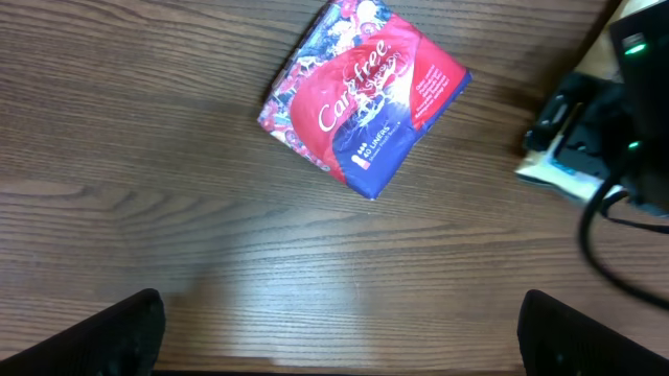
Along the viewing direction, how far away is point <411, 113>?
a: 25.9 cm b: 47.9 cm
a: 25.9 cm
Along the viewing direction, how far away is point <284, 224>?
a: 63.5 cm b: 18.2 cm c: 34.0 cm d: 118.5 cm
c: 34.0 cm
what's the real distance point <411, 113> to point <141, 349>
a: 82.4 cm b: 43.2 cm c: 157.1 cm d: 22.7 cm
d: 22.7 cm
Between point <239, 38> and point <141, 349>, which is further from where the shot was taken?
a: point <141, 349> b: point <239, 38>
b: point <239, 38>
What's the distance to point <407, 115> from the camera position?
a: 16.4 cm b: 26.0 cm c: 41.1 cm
b: 26.0 cm
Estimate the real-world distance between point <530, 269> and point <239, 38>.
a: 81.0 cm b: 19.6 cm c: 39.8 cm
c: 39.8 cm
